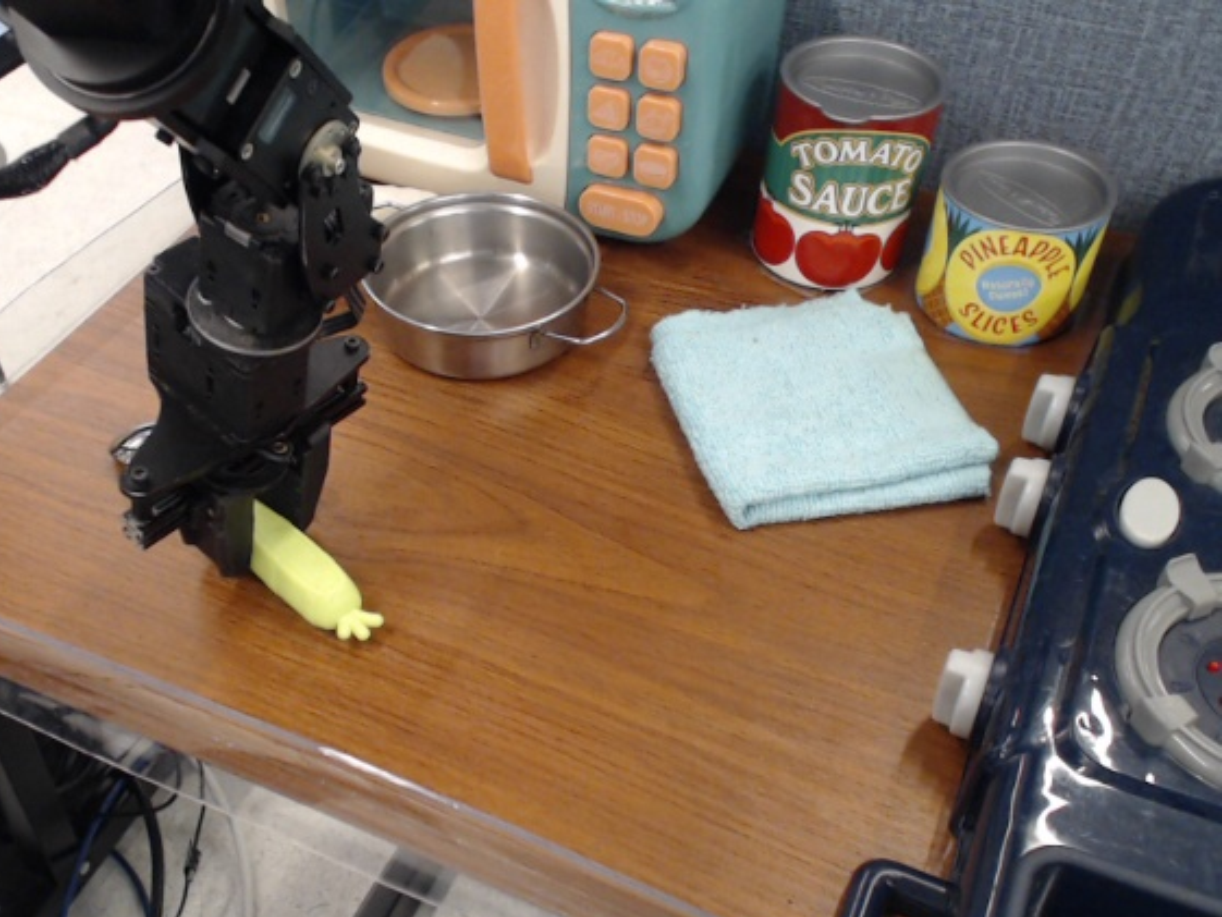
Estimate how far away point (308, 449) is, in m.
0.45
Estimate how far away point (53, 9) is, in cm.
24.1
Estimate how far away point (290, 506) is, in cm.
47.2
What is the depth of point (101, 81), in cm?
26.1
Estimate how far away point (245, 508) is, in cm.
43.4
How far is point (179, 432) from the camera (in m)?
0.42
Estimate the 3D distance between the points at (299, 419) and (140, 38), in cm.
20.4
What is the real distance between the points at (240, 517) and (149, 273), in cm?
8.4
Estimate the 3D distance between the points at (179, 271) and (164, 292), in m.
0.008
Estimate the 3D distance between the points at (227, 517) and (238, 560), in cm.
3.1
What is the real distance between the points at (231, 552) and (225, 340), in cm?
9.1
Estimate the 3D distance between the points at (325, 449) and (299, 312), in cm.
7.4
